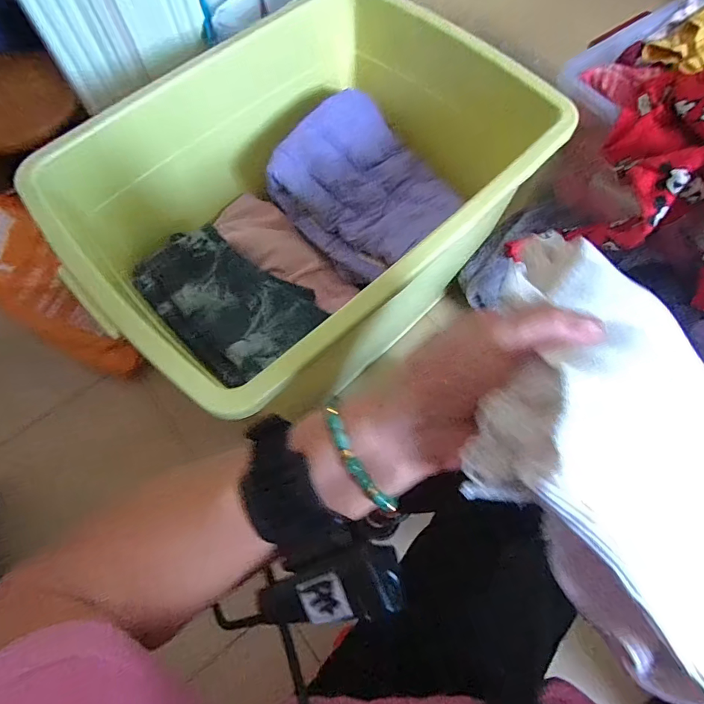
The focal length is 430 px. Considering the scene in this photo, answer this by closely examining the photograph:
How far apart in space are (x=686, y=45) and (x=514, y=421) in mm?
756

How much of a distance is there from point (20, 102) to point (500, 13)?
1.446 m

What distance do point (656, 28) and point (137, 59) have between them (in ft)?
2.569

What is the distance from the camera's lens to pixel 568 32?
135.7 cm

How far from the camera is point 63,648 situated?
0.165 meters

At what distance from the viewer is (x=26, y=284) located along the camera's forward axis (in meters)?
0.605

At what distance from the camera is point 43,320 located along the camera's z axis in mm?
636

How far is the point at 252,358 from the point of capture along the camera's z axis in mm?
586

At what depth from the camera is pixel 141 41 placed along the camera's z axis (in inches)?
24.83

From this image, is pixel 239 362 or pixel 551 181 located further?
pixel 551 181

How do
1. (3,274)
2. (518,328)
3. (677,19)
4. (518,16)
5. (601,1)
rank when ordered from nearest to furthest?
(518,328) → (3,274) → (677,19) → (601,1) → (518,16)

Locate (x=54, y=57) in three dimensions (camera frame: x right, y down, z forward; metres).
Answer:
(-0.434, -0.430, 0.623)

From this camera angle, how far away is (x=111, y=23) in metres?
0.600

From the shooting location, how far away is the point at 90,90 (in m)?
0.666

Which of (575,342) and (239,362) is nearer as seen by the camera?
(575,342)

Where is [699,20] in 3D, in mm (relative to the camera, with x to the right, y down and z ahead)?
(511, -488, 629)

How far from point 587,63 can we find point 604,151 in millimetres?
149

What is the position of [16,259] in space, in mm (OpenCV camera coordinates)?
(-469, -129, 598)

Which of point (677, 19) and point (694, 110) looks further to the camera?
point (677, 19)

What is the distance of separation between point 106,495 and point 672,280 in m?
1.607

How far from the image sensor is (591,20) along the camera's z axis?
130.5cm

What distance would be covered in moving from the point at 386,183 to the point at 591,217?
0.331 m

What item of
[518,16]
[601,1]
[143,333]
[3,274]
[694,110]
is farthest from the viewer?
[518,16]
